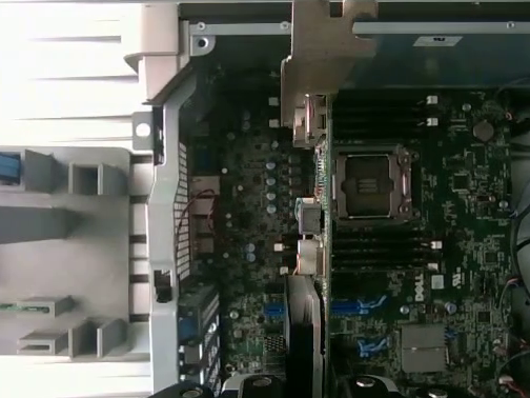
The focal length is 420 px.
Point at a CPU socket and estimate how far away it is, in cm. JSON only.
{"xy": [373, 176], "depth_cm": 39.6}
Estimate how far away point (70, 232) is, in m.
0.407
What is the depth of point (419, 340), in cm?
39.8
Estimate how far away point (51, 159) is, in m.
0.403
